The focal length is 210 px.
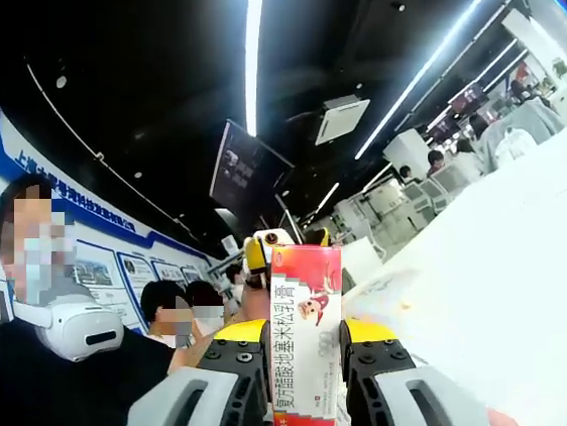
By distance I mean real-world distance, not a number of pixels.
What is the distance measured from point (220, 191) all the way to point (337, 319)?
1.20 meters

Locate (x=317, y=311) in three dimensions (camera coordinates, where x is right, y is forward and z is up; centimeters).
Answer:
(1.7, 10.2, -5.1)

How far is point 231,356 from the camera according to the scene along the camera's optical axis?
0.07 m

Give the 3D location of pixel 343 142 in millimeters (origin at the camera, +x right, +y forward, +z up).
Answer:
(1271, 4334, 1539)

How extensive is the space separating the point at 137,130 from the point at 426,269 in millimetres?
2623

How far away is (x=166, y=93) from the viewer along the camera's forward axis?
65.71 inches

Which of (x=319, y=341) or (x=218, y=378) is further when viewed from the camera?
(x=319, y=341)

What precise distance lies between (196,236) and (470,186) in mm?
4914

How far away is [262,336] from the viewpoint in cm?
8.6

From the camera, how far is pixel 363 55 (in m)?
2.27

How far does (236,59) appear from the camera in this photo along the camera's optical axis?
1.71m

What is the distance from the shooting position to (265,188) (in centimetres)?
101.6

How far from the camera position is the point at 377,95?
3266 mm

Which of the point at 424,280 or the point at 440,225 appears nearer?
the point at 424,280

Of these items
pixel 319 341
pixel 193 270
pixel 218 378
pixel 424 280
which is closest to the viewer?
pixel 218 378

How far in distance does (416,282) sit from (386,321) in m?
0.12

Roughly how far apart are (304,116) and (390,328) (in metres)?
3.33

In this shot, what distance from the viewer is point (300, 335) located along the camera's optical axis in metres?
0.10

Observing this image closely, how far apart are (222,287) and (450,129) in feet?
18.49

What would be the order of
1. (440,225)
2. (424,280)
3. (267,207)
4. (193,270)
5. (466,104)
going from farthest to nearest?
1. (193,270)
2. (466,104)
3. (267,207)
4. (440,225)
5. (424,280)

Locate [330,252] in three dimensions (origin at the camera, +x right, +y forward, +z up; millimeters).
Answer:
(25, 113, -22)

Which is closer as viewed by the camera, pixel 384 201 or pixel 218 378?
pixel 218 378

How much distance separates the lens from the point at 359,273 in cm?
196.8
